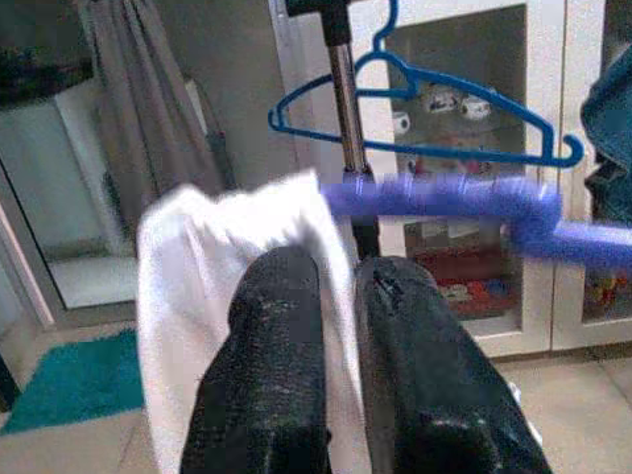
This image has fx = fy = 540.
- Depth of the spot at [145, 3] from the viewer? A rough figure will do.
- ~42in.
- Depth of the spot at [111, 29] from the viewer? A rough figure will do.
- ~43in.
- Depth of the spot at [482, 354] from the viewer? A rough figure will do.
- ~3in.
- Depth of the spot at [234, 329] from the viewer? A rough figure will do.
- ~3in.
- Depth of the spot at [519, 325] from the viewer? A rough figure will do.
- ~44in.
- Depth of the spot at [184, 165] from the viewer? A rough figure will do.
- ~46in.
